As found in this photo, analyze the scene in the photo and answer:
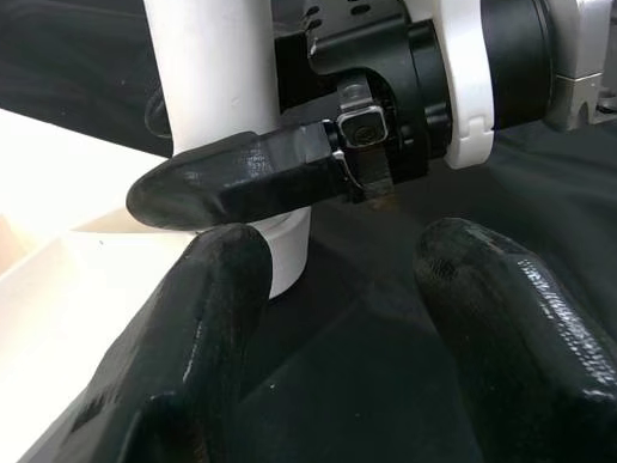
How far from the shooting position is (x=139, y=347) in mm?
61

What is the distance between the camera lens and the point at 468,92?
0.387ft

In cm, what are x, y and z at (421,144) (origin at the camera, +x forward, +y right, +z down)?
(12.5, 2.9, -2.3)

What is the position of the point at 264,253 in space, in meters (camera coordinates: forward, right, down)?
(0.096, -0.009, 0.004)

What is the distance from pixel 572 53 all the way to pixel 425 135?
40 mm

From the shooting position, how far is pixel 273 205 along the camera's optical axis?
0.402 ft

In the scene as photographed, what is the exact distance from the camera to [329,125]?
120 mm

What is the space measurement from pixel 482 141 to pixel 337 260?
105 millimetres

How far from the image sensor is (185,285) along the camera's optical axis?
7.1 centimetres

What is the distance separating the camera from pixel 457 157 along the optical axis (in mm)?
129

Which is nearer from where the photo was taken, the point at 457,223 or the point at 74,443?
the point at 74,443

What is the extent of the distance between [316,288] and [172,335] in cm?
14.8

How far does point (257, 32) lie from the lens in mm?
125

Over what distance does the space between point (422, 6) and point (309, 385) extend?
5.15 inches

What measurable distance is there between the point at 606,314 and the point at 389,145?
0.446 feet

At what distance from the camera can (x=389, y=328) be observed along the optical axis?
19.5 centimetres

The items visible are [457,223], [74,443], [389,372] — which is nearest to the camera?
[74,443]

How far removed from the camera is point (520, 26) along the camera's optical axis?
4.68 inches

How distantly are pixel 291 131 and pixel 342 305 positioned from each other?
4.09 inches

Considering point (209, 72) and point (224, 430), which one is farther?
point (209, 72)

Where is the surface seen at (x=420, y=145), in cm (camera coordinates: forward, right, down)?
(12.5, 2.9, -2.2)

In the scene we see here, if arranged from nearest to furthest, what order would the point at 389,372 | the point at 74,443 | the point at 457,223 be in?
the point at 74,443 < the point at 457,223 < the point at 389,372
